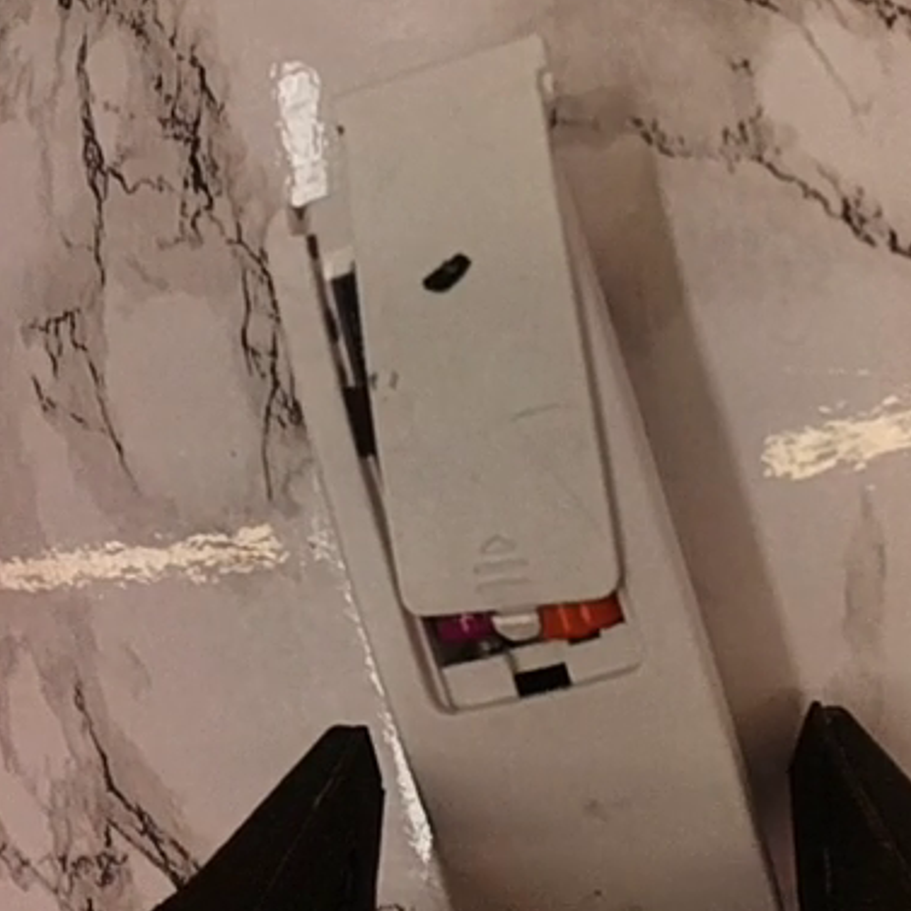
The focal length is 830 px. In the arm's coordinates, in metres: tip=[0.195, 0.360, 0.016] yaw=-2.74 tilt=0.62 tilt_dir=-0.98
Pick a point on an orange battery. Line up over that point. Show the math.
Orange battery: at (578, 619)
Spot straight below the gripper: (587, 758)
Gap right in the picture ≈ 0.001 m
Gap up in the picture ≈ 0.021 m
Picture right, in the arm's axes = (cos(yaw), sin(yaw)) = (cos(-2.74), sin(-2.74)) = (-0.920, -0.391)
Picture up, in the arm's axes = (-sin(yaw), cos(yaw)) = (0.391, -0.920)
Move = gap right · picture right + gap up · picture up = 0.001 · (-0.920, -0.391) + 0.021 · (0.391, -0.920) = (0.007, -0.020) m
Goal = tip + move = (0.195, 0.360) + (0.007, -0.020) = (0.202, 0.340) m
Distance to move = √(0.007² + (-0.020)²) = 0.021 m
Lined up before the move (within 0.02 m)? 0.021 ≥ 0.02, so no
